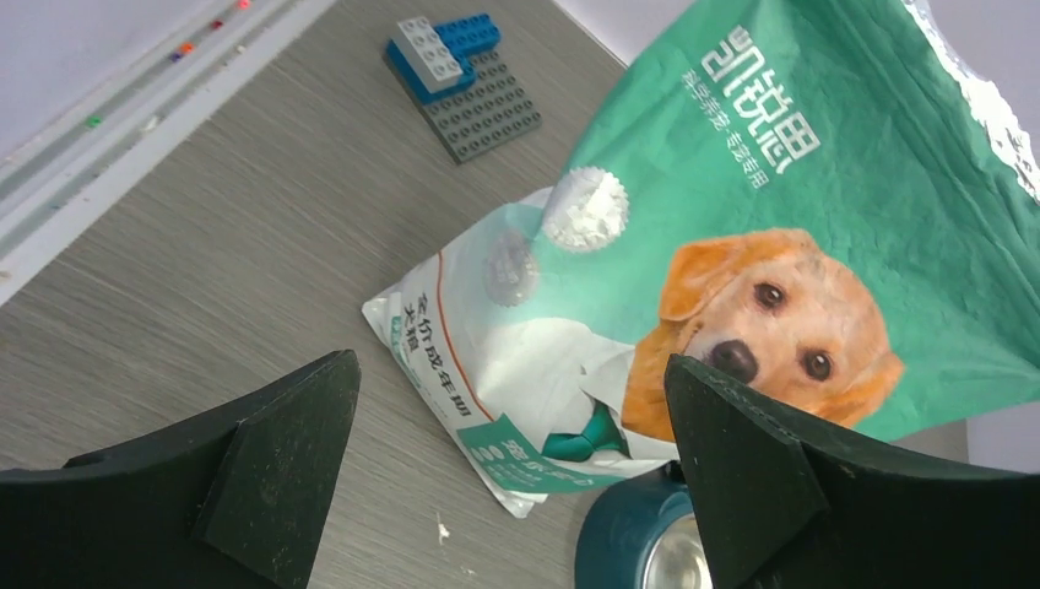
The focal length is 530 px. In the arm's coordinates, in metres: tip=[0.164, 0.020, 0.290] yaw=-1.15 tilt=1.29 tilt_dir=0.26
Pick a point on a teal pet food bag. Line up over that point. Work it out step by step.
Teal pet food bag: at (781, 230)
Going straight down, the gripper lands at: (319, 447)
Offset right in the picture ≈ 0.135 m
Offset up in the picture ≈ 0.076 m
Picture right, in the arm's axes = (cos(yaw), sin(yaw)) = (cos(-1.15), sin(-1.15)) = (0.408, -0.913)
Picture up, in the arm's axes = (-sin(yaw), cos(yaw)) = (0.913, 0.408)
Move = offset right · picture right + offset up · picture up = 0.135 · (0.408, -0.913) + 0.076 · (0.913, 0.408) = (0.124, -0.092) m
Goal = tip + move = (0.164, 0.020) + (0.124, -0.092) = (0.288, -0.072) m
Length of the move = √(0.124² + (-0.092)²) = 0.154 m
Lined up to begin with (within 0.02 m)? 0.154 ≥ 0.02, so no
